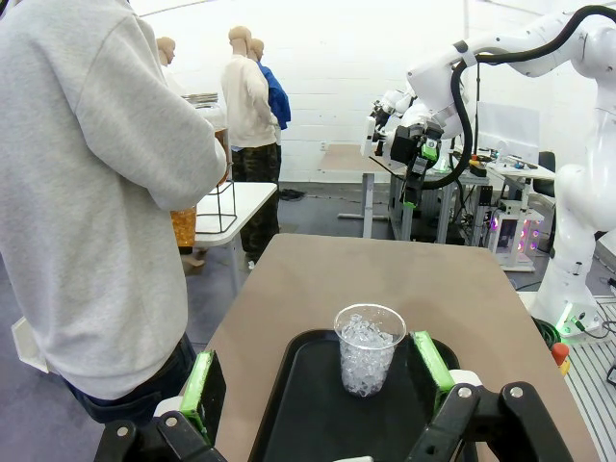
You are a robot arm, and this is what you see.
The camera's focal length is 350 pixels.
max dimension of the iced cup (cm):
11.8
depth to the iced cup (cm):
38.8
